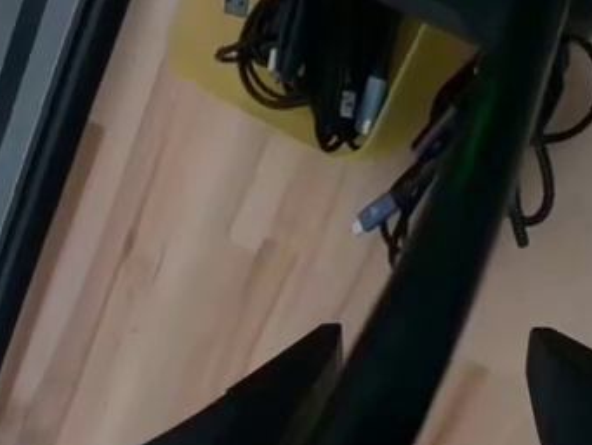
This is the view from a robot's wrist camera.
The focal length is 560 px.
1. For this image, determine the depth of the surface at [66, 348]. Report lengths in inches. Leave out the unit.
17.2
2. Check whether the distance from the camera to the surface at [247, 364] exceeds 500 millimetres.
nope
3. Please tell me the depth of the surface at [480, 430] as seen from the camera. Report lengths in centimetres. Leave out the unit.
30.8
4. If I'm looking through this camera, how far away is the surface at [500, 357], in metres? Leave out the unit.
0.303
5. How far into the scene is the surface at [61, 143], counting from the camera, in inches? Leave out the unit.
16.6
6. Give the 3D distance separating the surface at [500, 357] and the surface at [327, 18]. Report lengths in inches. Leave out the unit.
8.0
